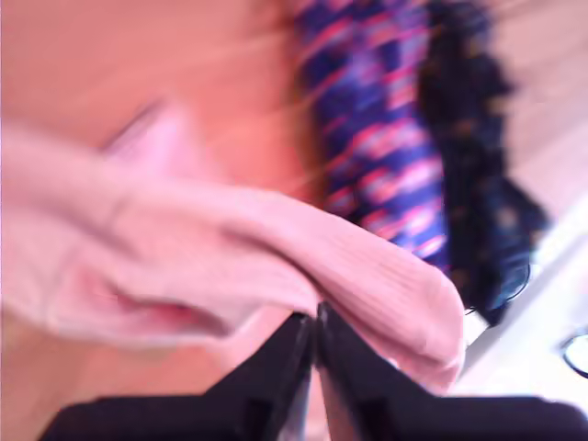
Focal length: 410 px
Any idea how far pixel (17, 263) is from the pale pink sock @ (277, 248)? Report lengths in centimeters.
~12.5 cm
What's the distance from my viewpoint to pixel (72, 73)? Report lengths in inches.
~8.4 in
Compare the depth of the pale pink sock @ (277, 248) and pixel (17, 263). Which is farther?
Pixel (17, 263)
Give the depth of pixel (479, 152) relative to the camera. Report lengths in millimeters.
~329 mm
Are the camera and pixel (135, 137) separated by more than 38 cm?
No
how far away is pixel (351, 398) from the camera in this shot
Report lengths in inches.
~3.1 in
